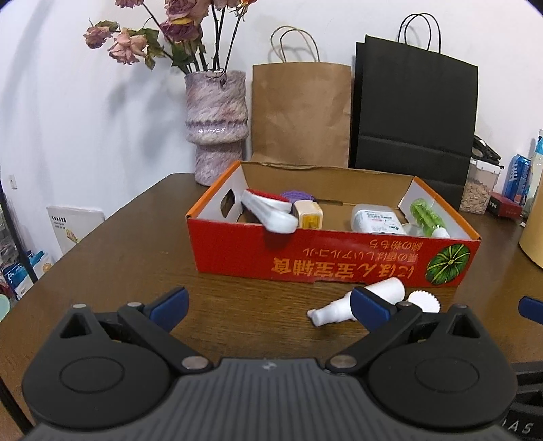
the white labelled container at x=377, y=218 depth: 11.9 inches
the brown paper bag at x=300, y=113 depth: 17.9 inches
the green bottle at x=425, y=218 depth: 11.7 inches
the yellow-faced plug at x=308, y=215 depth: 12.6 inches
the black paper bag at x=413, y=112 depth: 14.8 inches
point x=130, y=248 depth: 12.3 inches
